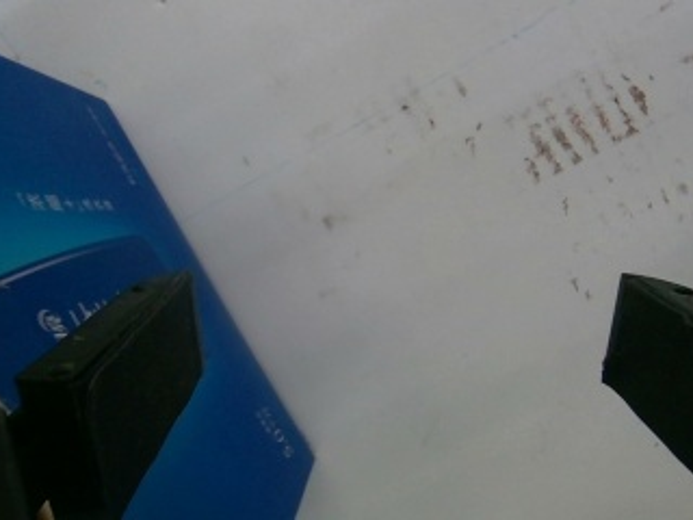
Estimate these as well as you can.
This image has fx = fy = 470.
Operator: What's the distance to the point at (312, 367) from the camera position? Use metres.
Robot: 0.281 m.
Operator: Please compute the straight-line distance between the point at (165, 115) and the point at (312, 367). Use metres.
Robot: 0.170 m.
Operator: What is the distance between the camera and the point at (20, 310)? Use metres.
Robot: 0.141 m.
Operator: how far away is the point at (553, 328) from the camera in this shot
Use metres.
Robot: 0.266 m.
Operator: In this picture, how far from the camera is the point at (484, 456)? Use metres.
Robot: 0.278 m.
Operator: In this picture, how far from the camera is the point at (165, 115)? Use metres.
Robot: 0.272 m.
